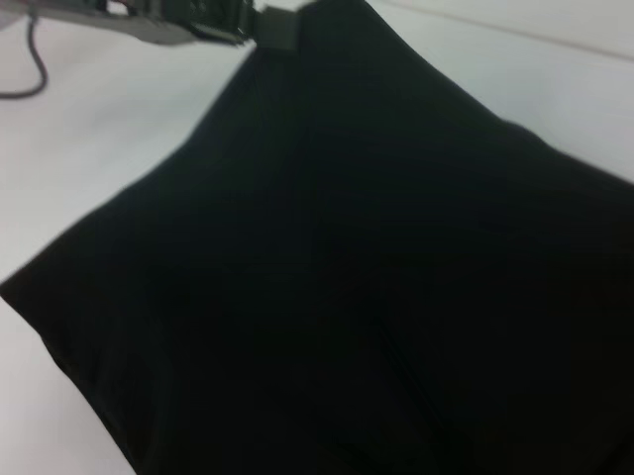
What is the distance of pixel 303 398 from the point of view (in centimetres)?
24.7

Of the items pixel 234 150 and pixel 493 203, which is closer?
pixel 493 203

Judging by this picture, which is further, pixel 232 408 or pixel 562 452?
pixel 232 408

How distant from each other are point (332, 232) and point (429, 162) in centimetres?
6.6

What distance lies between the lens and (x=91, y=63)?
0.514m

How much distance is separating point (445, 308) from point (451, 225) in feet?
0.154

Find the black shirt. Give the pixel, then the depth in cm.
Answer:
(376, 268), 28.1 cm

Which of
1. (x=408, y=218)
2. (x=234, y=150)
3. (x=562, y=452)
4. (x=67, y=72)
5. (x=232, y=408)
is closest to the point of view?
(x=562, y=452)

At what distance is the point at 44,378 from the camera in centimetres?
28.7

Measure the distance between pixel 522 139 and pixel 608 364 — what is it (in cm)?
13.1

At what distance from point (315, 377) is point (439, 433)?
0.179 ft

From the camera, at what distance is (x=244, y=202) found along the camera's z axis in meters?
0.327

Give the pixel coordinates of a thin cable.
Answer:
(43,77)

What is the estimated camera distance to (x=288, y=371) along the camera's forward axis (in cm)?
25.6

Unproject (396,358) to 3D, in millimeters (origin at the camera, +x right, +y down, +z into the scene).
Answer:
(31, 50, 250)

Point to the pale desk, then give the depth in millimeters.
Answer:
(109, 130), 430 millimeters

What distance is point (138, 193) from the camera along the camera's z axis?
1.148 feet

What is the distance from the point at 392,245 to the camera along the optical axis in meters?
0.288

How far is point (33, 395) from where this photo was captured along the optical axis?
28.1 centimetres

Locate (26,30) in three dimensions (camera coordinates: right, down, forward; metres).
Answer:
(-0.297, -0.210, 0.606)
